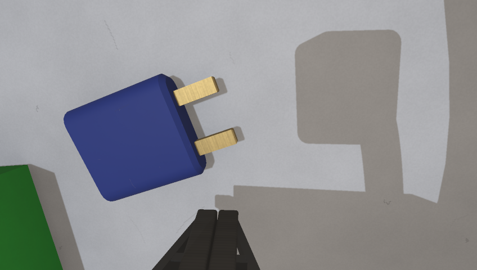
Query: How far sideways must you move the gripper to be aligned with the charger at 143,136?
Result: 2.9 cm left
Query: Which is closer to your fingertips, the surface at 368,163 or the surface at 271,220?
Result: The surface at 271,220
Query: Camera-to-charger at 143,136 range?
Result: About 8.7 cm
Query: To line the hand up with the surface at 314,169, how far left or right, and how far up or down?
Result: 4.2 cm right; 1.6 cm up
